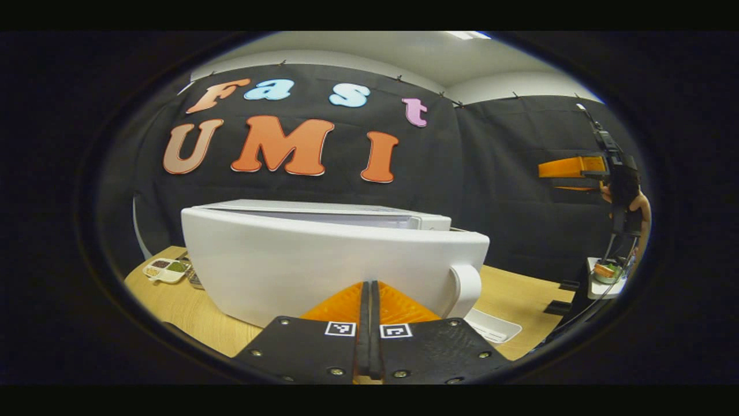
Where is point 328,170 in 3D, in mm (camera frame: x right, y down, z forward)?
(-163, -181, 690)

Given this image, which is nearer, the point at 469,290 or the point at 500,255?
the point at 469,290

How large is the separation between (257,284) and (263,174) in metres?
0.600

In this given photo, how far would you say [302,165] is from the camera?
0.650 m

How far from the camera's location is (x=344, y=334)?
0.213 ft

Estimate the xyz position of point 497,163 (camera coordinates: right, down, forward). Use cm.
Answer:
(67.1, -29.0, 77.6)

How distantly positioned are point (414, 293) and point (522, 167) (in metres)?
0.997

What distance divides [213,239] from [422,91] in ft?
3.888

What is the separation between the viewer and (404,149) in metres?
0.819

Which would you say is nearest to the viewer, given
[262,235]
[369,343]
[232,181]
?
[369,343]

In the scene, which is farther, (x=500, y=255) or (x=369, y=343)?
(x=500, y=255)

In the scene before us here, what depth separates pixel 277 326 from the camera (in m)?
0.064

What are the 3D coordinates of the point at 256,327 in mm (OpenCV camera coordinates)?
(-136, 158, 147)

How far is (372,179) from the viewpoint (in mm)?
769

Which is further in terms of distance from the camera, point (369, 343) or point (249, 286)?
point (249, 286)

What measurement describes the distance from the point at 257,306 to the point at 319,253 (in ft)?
0.349

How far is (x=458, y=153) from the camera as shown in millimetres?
976

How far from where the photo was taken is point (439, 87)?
51.23 inches

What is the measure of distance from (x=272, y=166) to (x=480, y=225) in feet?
3.306

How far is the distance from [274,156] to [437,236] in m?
0.670

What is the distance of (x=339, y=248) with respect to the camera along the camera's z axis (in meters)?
0.135

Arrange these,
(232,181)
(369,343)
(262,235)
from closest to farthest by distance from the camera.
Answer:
(369,343)
(262,235)
(232,181)

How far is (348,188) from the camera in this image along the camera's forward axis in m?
0.730
